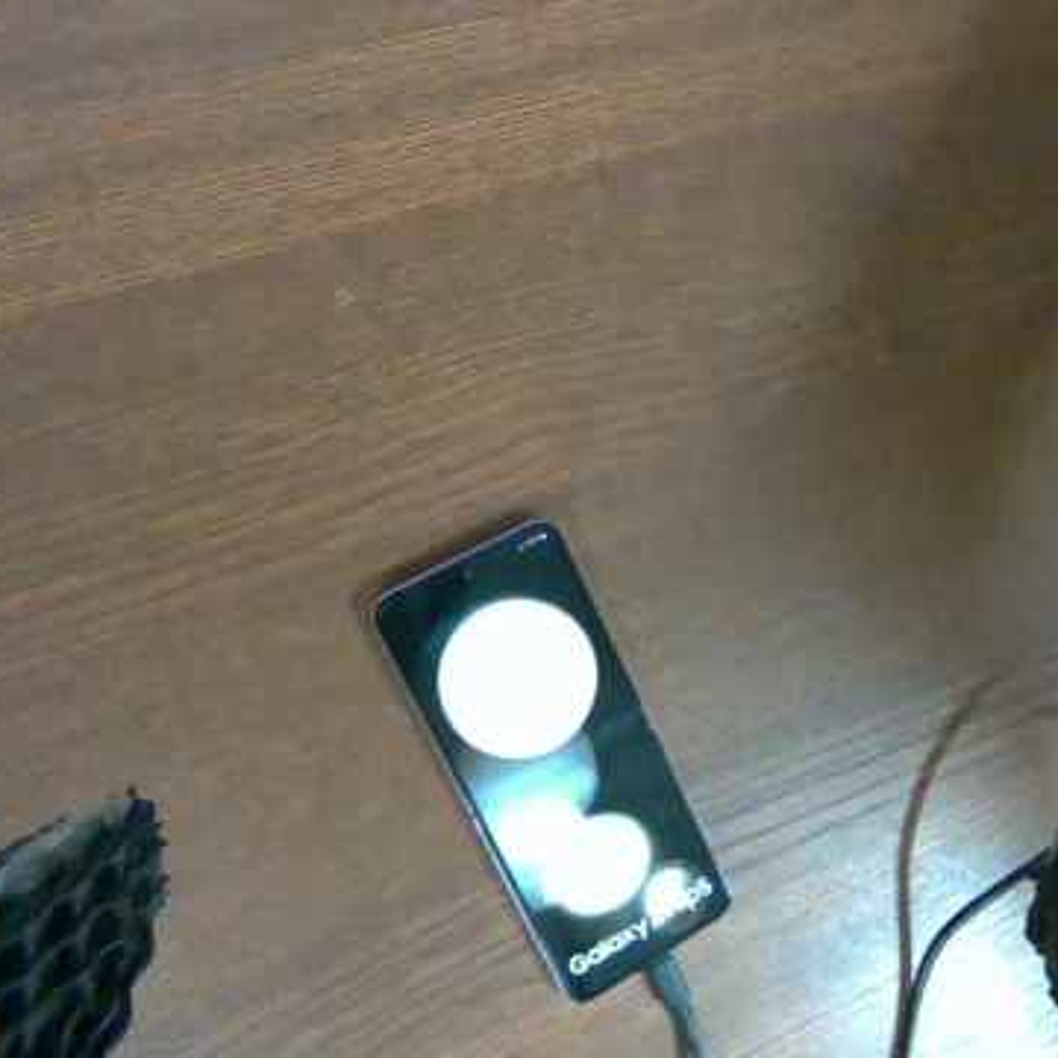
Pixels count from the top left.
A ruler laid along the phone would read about 6.4 inches.
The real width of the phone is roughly 2.8 inches.
